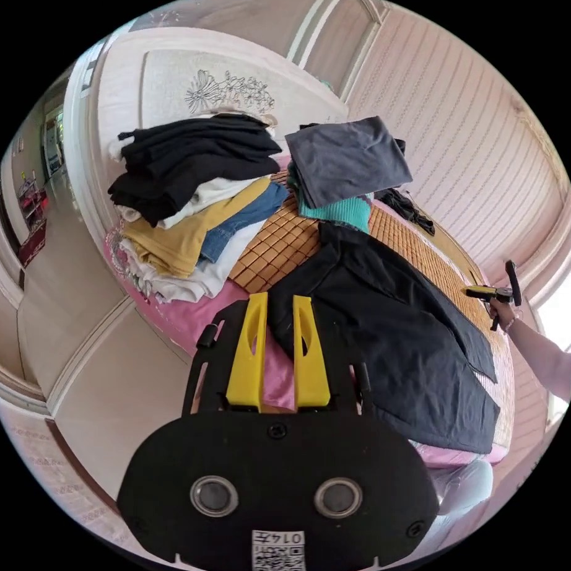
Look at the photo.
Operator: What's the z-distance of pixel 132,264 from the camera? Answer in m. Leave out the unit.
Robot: 0.294
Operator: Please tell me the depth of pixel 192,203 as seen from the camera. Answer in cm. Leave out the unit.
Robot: 24.8
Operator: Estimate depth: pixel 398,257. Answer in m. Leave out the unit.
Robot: 0.473
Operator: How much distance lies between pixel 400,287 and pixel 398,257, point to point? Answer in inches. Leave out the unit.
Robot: 4.6
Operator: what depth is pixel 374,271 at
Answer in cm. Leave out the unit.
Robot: 41.1
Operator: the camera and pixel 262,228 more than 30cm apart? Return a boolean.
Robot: true
